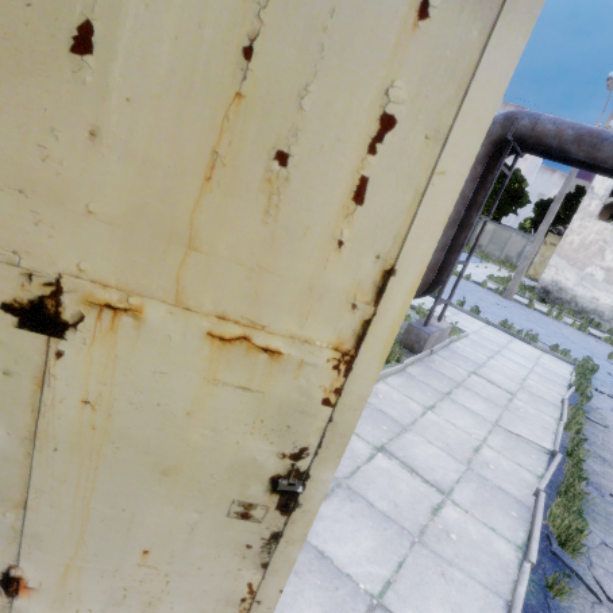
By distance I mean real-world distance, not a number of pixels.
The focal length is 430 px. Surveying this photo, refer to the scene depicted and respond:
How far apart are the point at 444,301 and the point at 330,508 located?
22.5 feet

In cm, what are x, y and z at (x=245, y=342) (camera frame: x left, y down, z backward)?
(25, 15, -180)

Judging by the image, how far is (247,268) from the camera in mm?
1695

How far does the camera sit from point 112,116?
1.50 meters

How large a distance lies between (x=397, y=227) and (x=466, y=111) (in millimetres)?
460

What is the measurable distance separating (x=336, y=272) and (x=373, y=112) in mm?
580

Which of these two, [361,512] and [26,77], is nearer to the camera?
[26,77]

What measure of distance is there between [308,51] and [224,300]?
916mm

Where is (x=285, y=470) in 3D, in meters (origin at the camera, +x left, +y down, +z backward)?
(0.10, 0.79, -2.04)

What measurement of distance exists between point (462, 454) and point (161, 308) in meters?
5.85

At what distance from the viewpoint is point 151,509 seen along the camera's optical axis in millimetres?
2075

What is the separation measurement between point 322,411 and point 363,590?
2.67 m

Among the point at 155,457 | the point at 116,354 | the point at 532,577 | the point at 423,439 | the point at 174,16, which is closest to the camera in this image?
the point at 174,16

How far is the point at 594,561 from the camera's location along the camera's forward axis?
16.2 ft

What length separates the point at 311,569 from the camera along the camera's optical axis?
12.1ft

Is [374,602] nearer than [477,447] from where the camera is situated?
Yes

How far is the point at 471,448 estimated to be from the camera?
653 centimetres

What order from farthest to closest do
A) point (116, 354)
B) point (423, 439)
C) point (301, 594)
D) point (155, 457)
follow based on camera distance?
point (423, 439)
point (301, 594)
point (155, 457)
point (116, 354)

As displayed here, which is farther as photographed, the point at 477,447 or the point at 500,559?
the point at 477,447

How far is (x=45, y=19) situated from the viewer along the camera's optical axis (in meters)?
1.41

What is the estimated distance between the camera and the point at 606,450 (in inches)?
323

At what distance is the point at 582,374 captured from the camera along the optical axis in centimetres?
1110

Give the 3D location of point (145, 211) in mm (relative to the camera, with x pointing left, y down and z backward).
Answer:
(577, -339, -1607)
